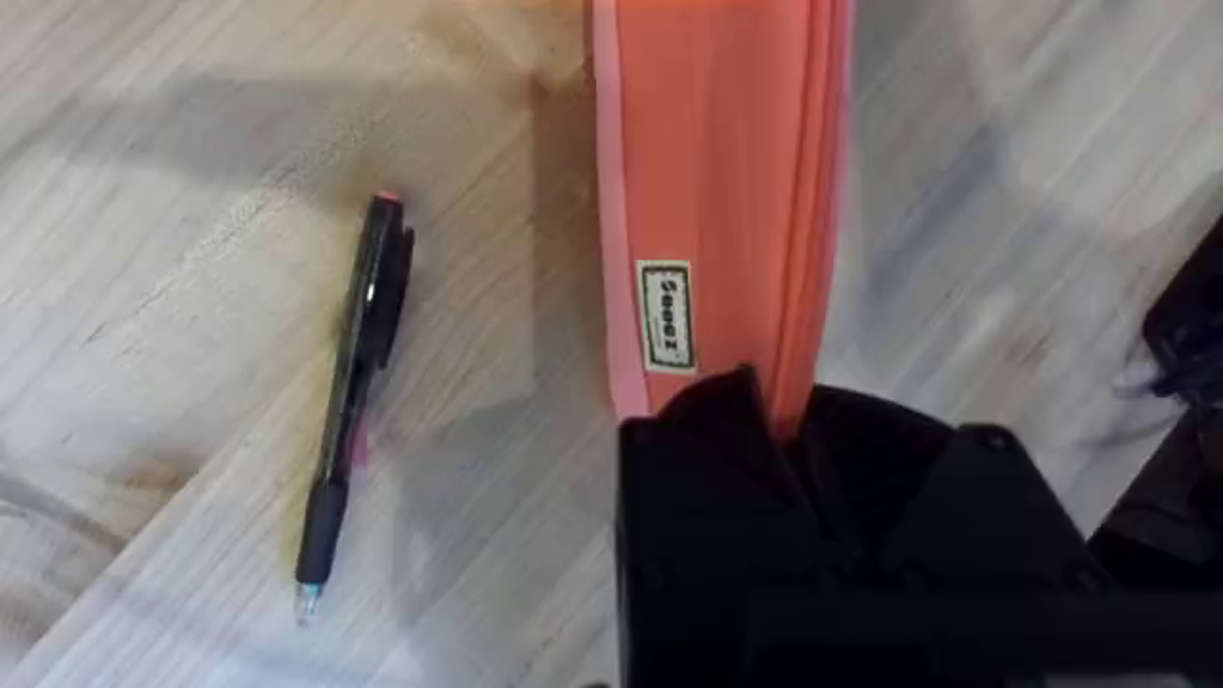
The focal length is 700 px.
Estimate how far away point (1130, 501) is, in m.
0.39
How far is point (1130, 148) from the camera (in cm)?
34.7
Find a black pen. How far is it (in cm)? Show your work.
Location: (354, 409)
Edges: (310, 612), (396, 199)
Size in pixels = √((396 - 310)² + (612 - 199)²) = 422 px
Real size ≈ 14.0 cm
Distance from the camera = focal length × real size / size in pixels = 700 × 14.0 / 422 = 23.2 cm
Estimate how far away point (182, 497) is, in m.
0.22
